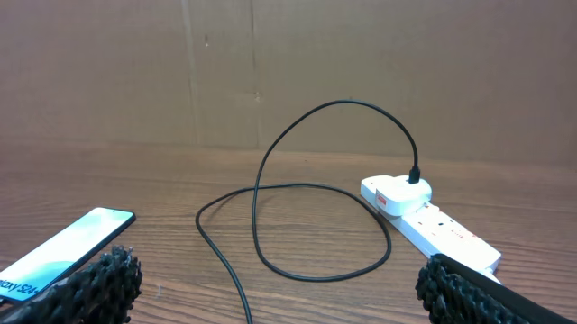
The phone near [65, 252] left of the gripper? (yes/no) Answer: yes
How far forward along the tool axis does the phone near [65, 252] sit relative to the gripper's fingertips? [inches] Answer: 8 inches more.
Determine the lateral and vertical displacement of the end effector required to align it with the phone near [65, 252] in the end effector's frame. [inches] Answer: Shift 11 inches to the left and 7 inches down.
